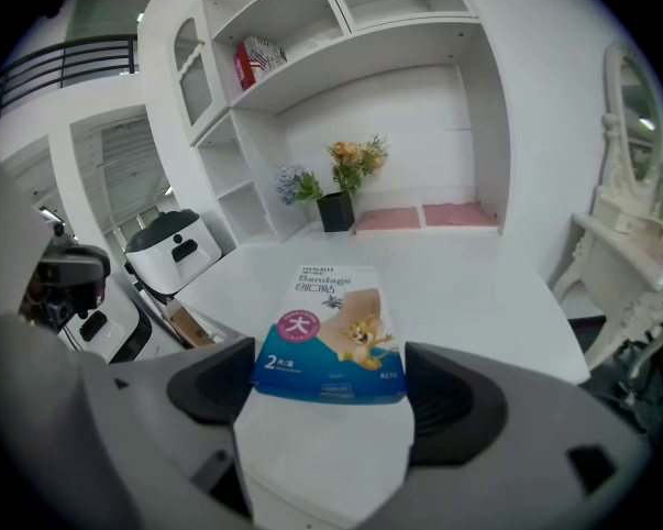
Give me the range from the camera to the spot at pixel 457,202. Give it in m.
0.492m
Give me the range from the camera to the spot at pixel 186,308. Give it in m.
0.465m
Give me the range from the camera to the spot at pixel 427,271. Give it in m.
0.295m
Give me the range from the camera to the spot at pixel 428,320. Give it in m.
0.212m
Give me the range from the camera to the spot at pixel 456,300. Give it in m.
0.222m
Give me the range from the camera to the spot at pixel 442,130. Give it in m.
0.387m
